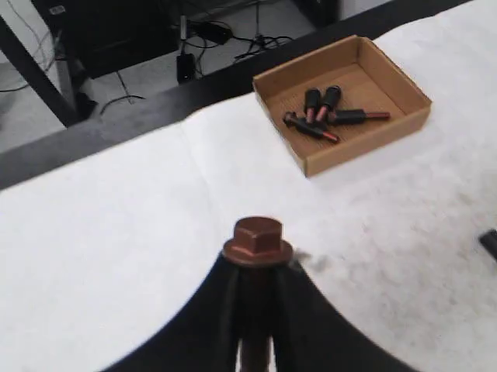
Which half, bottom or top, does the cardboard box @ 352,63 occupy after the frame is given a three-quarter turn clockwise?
Top
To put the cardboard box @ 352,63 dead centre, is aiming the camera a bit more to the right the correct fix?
Yes
